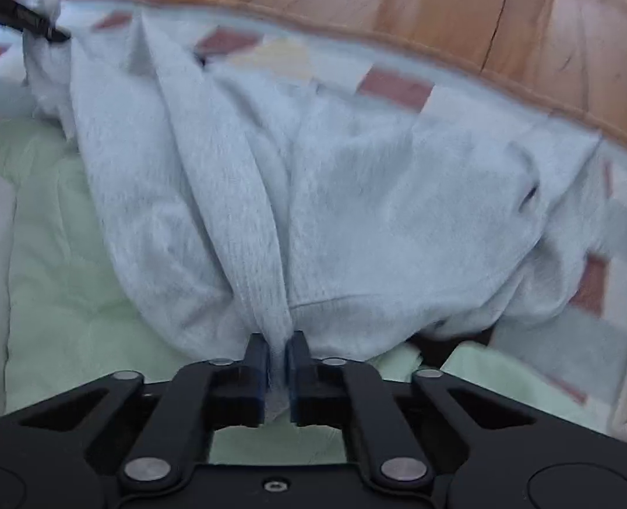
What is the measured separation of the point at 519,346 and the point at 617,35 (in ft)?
2.157

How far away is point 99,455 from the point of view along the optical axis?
0.061 meters

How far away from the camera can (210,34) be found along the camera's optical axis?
20.15 inches

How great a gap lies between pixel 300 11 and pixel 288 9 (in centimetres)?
2.0

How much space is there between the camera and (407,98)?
431mm

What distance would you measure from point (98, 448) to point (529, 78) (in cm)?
55.8

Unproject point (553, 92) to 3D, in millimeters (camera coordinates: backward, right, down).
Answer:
(-448, 293, -191)

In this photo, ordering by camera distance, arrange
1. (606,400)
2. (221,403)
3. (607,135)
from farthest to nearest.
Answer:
(607,135)
(606,400)
(221,403)

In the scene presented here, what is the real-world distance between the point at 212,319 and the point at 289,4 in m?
0.555

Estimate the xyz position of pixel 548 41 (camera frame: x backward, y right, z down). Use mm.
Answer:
(-519, 349, -304)

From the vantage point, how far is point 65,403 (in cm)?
7.2

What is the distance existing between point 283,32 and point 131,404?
1.754 feet

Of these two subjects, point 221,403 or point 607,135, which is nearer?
point 221,403

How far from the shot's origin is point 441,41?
504 mm

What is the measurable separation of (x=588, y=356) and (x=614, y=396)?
38mm

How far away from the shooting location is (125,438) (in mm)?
72

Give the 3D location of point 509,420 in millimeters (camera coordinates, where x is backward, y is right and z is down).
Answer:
(-74, 38, 31)

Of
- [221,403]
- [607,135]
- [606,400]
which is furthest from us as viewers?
[607,135]

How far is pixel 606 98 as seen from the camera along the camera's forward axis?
1.476ft

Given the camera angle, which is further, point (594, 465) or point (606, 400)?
point (606, 400)

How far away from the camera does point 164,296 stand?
6.58 inches

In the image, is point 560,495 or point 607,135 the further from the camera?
point 607,135

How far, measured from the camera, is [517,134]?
39.8 centimetres
